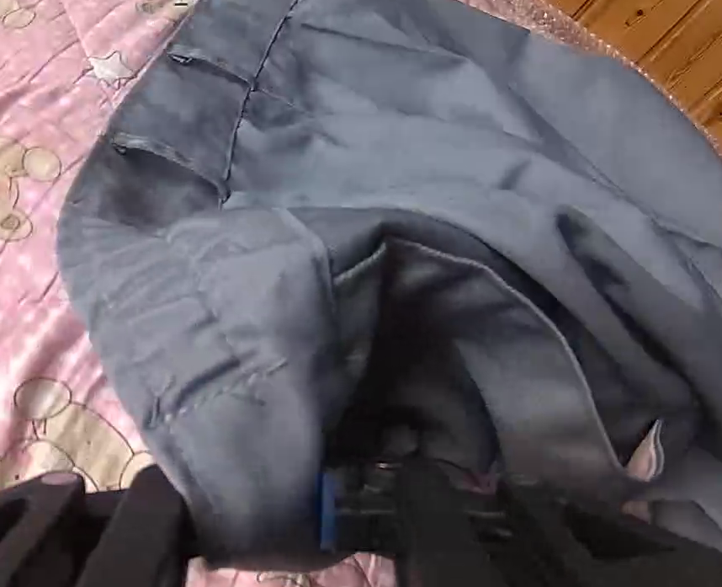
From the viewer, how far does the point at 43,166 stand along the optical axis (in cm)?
25.3

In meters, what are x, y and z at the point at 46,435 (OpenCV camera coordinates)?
(-0.110, 0.051, 0.198)

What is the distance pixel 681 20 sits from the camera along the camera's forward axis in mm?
559

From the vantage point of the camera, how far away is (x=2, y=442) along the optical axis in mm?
186

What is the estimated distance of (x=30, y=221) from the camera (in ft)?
0.776

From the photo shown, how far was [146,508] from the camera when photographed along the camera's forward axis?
8.3cm

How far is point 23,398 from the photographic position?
0.200m

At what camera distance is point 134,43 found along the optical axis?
1.081 ft

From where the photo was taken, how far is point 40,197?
0.246 meters

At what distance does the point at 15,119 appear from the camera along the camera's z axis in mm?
257
